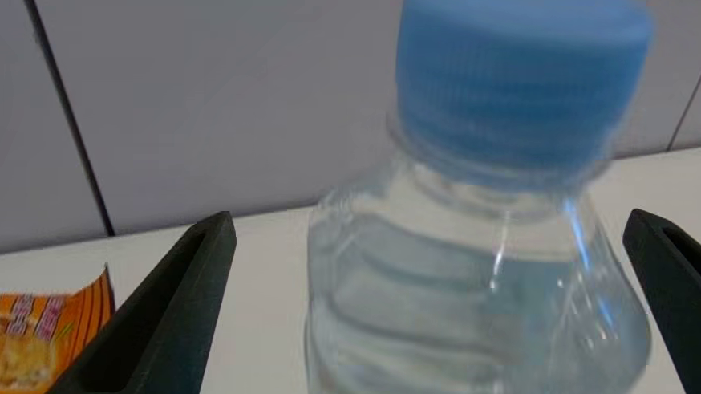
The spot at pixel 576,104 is 54 millimetres above the table.
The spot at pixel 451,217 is 0 millimetres above the table.
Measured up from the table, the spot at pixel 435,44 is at 98 millimetres.
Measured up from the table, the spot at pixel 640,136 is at 19 millimetres.
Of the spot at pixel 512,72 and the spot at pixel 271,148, the spot at pixel 271,148 is lower.
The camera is 192 millimetres above the table.
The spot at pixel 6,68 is 96 millimetres above the table.
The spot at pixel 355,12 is 114 millimetres above the table.
